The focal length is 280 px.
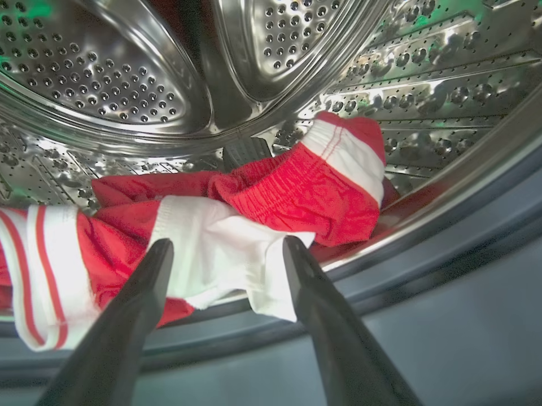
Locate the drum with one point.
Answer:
(101, 84)

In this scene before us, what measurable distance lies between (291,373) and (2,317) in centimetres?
16.6

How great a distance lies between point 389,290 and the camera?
15.3 cm

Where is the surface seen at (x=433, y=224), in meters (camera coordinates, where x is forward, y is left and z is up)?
(0.141, -0.077, -0.010)

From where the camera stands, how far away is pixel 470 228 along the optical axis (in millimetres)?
129

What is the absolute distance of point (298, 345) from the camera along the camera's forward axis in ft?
0.540

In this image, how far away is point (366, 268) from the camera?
0.534 feet

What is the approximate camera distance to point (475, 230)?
5.01 inches

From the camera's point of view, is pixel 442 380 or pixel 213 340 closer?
pixel 442 380

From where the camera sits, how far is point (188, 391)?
0.515 feet

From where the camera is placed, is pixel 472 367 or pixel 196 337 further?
pixel 196 337

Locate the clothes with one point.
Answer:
(271, 198)

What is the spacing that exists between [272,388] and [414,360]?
7.4cm

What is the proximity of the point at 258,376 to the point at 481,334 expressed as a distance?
4.36 inches

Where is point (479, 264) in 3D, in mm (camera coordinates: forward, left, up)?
(125, -86, -26)

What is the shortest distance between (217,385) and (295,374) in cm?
4.6

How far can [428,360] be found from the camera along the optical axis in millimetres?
132

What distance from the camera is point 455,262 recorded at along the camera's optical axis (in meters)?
0.132
